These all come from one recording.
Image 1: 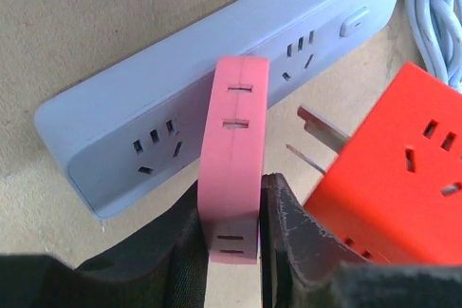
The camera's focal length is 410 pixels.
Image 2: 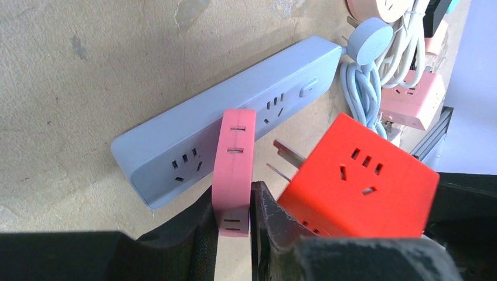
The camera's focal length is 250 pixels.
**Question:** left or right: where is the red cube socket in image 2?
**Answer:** Right

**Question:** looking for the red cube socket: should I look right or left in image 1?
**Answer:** Right

